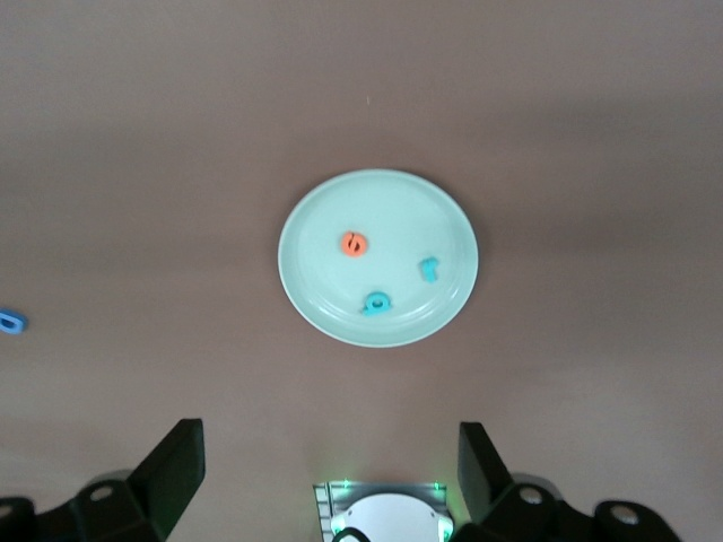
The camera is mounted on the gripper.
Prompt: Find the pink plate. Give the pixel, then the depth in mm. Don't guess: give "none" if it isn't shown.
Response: none

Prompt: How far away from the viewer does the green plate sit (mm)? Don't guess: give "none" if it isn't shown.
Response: 435 millimeters

